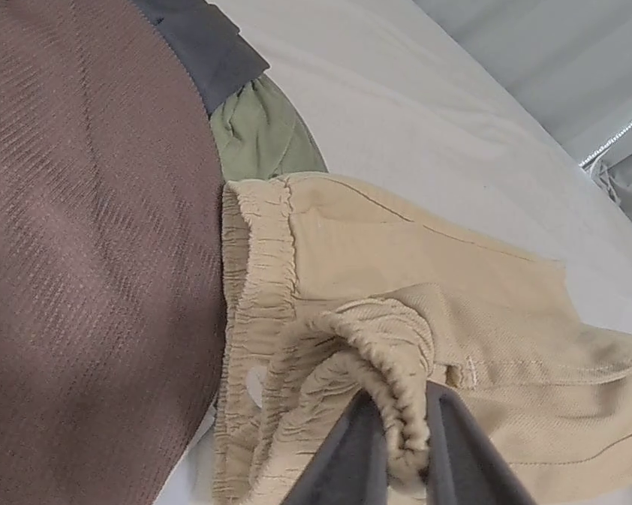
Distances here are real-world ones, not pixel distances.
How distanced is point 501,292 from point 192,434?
0.31 metres

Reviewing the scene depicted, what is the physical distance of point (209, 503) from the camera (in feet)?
0.53

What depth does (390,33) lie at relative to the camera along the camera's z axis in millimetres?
602

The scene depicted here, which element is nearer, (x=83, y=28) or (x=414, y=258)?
(x=83, y=28)

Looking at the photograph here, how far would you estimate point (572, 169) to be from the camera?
994 millimetres

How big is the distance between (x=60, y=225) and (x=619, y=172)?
155.6cm

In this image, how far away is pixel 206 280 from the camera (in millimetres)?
193

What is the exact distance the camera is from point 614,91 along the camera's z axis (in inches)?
35.98

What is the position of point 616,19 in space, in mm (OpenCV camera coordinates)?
(834, -647, 758)

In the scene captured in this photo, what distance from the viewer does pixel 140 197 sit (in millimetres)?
178

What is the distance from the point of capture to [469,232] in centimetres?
38.4

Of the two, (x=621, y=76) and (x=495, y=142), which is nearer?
(x=495, y=142)

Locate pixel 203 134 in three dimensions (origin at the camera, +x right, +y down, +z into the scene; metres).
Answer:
(-0.064, -0.063, 0.210)

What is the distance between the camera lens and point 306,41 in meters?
0.40

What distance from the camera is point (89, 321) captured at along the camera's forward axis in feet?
0.47

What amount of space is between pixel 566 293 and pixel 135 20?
54.8cm

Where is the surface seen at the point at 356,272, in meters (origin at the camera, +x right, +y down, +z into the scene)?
(0.024, 0.013, 0.241)

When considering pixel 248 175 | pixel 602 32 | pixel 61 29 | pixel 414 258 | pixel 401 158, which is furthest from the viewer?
pixel 602 32

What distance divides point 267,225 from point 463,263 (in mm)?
222

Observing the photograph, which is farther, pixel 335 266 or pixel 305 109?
pixel 305 109

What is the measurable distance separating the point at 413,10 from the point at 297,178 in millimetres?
878

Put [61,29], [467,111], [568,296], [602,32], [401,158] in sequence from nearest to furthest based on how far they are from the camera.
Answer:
[61,29], [401,158], [568,296], [467,111], [602,32]

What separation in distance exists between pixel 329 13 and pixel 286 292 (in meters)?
0.46
